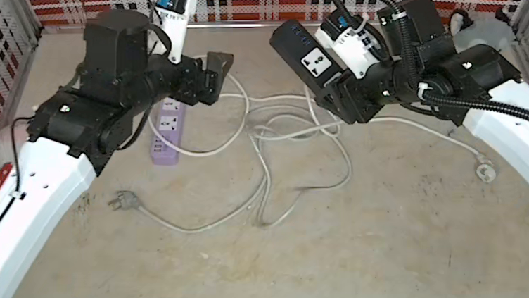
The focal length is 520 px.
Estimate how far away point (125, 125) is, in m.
0.544
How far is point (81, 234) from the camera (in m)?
0.917
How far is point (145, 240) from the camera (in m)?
0.908
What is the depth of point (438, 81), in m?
0.546
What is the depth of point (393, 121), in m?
1.055
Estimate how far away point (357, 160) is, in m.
1.004
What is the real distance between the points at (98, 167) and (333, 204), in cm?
54.7
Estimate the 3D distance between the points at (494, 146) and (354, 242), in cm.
44.0
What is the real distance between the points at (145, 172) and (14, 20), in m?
0.509
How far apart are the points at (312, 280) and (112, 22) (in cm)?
56.4
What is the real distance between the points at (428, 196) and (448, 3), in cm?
50.5
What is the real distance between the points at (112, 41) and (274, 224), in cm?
46.8
